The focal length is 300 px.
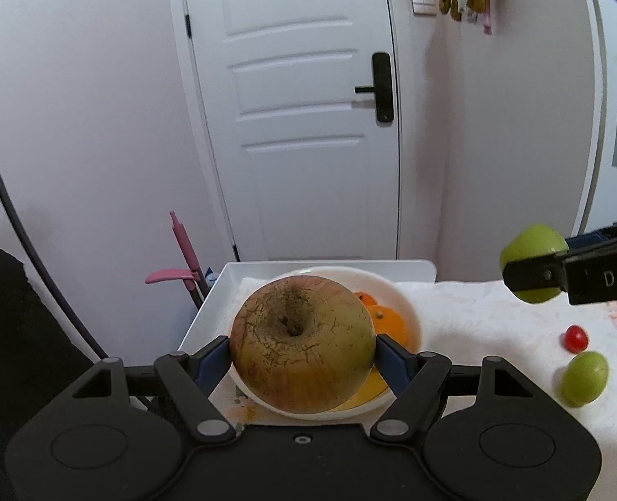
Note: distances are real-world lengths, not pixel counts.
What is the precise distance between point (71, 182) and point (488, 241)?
1.096 meters

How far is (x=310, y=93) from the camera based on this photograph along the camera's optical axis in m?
1.028

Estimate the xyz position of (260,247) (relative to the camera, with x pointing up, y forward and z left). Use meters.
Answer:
(0.014, 1.413, 0.225)

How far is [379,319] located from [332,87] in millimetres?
1001

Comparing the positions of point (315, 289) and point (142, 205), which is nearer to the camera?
point (315, 289)

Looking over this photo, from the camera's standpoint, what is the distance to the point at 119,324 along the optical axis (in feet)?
2.302

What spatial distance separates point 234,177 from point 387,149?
63.7 centimetres

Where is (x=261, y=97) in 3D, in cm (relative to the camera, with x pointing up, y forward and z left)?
(59.0, 105.3, 17.6)

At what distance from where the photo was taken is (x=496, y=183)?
26.23 inches

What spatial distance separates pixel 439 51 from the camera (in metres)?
0.864

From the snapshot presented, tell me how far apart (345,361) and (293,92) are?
1118 millimetres

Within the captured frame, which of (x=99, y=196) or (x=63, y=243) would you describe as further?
(x=99, y=196)

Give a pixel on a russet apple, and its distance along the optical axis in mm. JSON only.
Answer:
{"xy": [302, 343], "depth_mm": 119}

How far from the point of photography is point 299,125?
1.098 meters

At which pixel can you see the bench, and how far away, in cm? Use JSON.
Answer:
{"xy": [470, 315], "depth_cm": 31.4}

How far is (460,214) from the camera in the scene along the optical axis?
0.985 metres

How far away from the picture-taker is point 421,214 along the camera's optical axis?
1.229 m

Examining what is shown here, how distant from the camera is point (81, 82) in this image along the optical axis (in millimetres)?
517

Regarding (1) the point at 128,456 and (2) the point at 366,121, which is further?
(2) the point at 366,121
